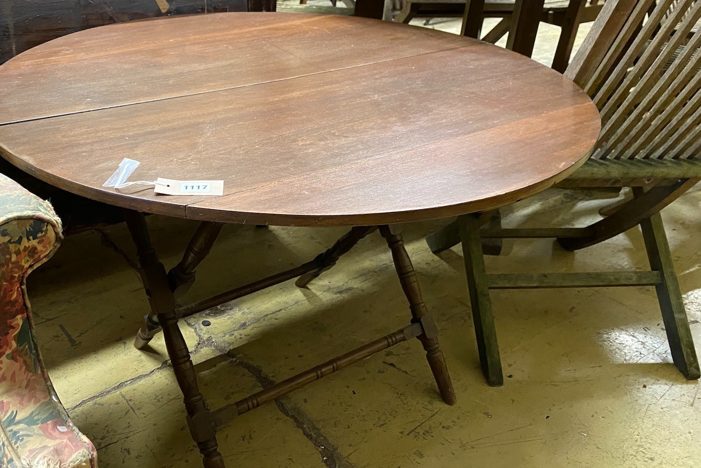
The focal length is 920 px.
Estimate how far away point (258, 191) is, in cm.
133.3
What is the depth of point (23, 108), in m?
1.55
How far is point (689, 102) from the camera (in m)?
1.80
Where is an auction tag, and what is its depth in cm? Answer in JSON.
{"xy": [189, 188], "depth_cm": 132.8}
